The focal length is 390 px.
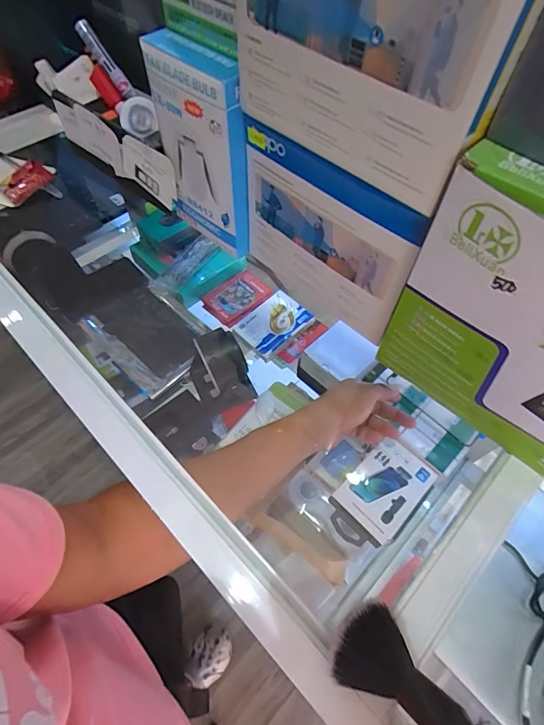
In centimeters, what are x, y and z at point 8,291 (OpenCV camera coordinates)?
(-27.4, -7.3, 40.9)

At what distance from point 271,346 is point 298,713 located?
1029 mm

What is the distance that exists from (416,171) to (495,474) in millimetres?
248

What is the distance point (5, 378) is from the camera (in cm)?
148.3

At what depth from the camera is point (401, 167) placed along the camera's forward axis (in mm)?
249

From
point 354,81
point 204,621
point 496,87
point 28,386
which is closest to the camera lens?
point 496,87

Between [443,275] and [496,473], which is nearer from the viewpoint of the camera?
[443,275]

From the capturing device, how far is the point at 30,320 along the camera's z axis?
39.1cm

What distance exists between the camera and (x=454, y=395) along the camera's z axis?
0.337m

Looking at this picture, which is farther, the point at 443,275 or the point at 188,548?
the point at 188,548

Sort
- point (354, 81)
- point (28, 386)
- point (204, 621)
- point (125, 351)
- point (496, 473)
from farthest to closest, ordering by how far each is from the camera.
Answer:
1. point (28, 386)
2. point (204, 621)
3. point (125, 351)
4. point (496, 473)
5. point (354, 81)

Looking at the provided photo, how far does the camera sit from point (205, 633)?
108.3cm

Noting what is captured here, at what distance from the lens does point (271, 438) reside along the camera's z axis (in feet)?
1.396

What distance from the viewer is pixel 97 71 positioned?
0.436 m

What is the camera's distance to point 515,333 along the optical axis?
0.249 meters

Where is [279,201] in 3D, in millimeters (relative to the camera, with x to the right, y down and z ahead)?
(7, -149, 366)

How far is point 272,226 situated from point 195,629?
112.9 cm

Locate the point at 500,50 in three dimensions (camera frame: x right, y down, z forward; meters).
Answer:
(0.106, -0.145, 0.183)

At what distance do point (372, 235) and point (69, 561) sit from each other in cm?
34.1

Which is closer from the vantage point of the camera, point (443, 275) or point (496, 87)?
point (496, 87)

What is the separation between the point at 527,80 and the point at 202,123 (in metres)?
0.246

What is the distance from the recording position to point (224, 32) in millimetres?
315

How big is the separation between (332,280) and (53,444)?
1.373 meters
